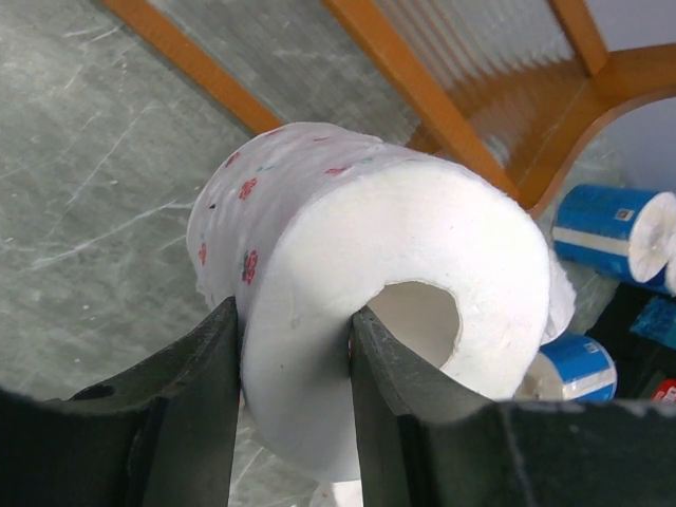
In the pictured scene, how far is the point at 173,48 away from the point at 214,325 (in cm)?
26.7

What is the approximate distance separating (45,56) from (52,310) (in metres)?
0.179

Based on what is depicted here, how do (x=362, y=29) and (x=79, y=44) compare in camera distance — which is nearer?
(x=362, y=29)

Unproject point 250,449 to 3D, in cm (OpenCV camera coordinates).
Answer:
(-8.9, 19.9, 45.6)

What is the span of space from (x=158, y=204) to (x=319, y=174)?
262 millimetres

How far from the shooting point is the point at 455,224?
5.20 inches

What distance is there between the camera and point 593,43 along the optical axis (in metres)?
0.330

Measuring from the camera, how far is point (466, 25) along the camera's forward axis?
0.288 m

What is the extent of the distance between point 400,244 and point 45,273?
11.97 inches

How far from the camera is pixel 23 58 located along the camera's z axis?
288mm

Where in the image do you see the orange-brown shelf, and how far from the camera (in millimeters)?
[465, 116], 296 millimeters

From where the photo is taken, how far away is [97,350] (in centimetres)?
35.6

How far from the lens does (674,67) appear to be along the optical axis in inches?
11.80

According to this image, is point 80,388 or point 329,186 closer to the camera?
point 329,186

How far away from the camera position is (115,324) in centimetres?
35.8

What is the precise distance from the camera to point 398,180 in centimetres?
12.2

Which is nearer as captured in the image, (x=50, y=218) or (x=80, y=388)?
(x=50, y=218)

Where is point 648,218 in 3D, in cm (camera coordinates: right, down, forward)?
(36.3, -4.1, 54.4)
